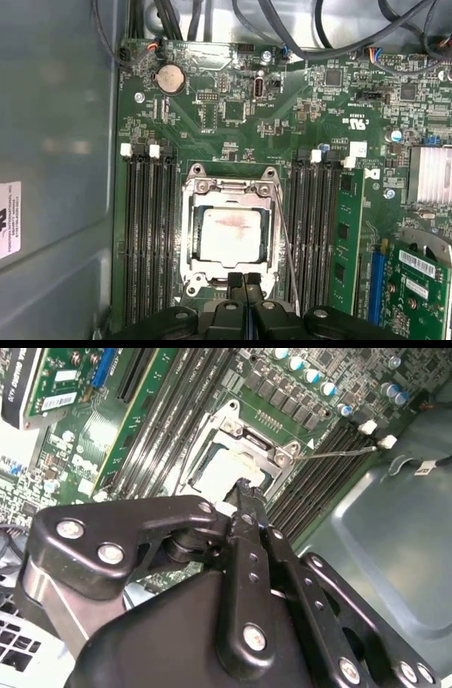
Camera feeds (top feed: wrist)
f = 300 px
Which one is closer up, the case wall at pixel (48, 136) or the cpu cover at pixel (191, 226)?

the case wall

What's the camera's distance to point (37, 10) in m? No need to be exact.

about 0.13 metres

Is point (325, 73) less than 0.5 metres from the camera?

yes

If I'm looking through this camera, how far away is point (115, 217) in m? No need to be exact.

about 0.23 metres

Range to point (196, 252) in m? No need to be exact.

about 0.23 metres

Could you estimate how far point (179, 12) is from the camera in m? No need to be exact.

about 0.24 metres

